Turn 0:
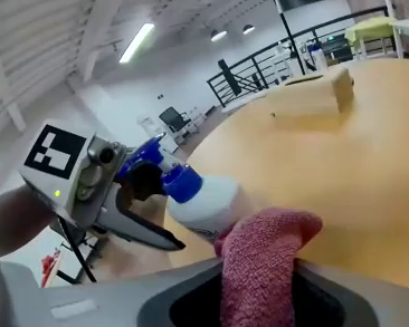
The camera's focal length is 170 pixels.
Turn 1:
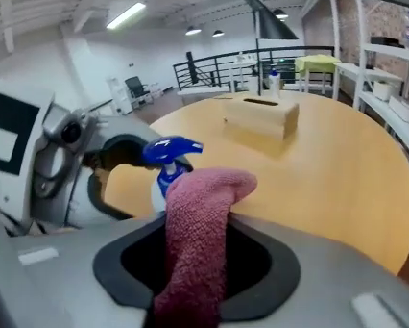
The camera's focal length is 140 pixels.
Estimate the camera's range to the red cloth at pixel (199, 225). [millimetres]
81 millimeters
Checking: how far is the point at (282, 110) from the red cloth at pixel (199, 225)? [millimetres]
390 millimeters
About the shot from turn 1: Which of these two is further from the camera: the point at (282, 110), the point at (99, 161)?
The point at (282, 110)
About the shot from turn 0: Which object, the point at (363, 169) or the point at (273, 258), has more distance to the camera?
The point at (363, 169)
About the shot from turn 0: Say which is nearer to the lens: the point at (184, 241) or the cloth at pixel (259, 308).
The cloth at pixel (259, 308)
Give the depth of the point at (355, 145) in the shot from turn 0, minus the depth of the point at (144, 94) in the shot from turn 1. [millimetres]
-3410 millimeters
